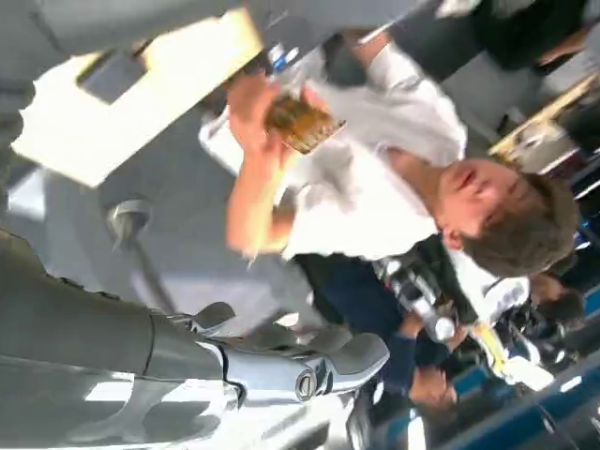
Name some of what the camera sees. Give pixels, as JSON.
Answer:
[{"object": "card", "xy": [301, 123]}]

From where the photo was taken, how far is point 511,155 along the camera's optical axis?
8.283ft

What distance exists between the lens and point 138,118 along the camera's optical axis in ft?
1.79

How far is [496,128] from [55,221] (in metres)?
2.37

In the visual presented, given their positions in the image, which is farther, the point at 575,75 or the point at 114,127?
the point at 575,75

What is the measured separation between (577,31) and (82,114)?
2.31m

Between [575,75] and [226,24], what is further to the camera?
[575,75]

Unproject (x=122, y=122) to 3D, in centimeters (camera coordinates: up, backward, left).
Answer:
(13.8, -53.2, 23.9)

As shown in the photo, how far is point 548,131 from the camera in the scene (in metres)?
2.47

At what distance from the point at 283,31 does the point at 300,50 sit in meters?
0.06

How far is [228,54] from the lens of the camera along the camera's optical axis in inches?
21.49

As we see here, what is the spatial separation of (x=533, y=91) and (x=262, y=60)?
2.38 m

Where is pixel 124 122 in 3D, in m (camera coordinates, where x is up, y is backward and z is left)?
(0.138, -0.534, 0.237)

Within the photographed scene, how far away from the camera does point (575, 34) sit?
1.99 meters

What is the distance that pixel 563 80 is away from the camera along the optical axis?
238.1 centimetres

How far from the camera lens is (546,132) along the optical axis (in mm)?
2468

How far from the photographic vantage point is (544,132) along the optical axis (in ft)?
8.01

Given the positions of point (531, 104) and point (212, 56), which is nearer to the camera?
point (212, 56)
